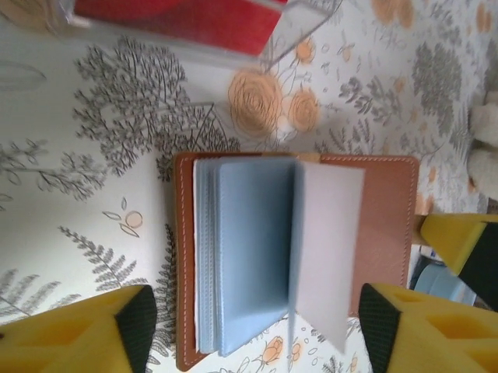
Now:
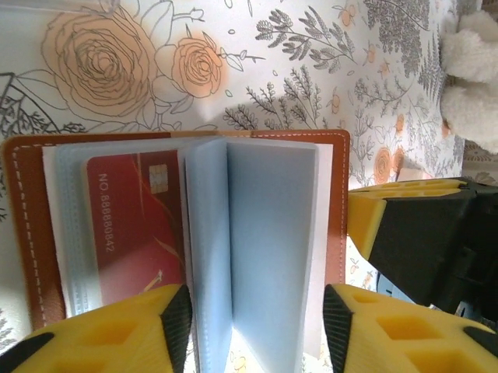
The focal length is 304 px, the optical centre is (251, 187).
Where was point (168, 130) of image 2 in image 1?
[281, 151]
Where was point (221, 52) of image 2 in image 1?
[317, 103]
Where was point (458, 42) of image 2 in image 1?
[485, 113]
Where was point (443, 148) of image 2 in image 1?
[468, 203]
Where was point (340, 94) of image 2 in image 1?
[389, 143]
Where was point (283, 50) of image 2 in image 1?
[354, 105]
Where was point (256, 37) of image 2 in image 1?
[339, 95]
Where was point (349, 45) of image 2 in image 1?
[399, 106]
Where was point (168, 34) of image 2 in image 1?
[290, 88]
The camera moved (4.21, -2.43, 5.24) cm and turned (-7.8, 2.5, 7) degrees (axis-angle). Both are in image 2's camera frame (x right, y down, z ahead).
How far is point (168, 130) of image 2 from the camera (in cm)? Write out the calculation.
Match in image 1: (281, 151)
Lens distortion: small
Corrected for the turn = (281, 151) rotated by (7.8, -2.5, -7) degrees = (261, 106)
Shift in x = 261 − 168 = 93 px
Pixels from centre = 261 − 251 = 10 px
Depth = (focal length × move right − pixels from centre × move ahead) / shift = (304 × 4.21 − 10 × 5.24) / 93 = (1279.84 − 52.4) / 93 = 1227.44 / 93 = 13.2 cm
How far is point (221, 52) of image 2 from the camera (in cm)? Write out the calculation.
Match in image 1: (317, 103)
Lens distortion: small
Corrected for the turn = (317, 103) rotated by (7.8, -2.5, -7) degrees = (292, 50)
Shift in x = 292 − 221 = 71 px
Pixels from centre = 292 − 251 = 41 px
Depth = (focal length × move right − pixels from centre × move ahead) / shift = (304 × 4.21 − 41 × 5.24) / 71 = (1279.84 − 214.84) / 71 = 1065 / 71 = 15.0 cm
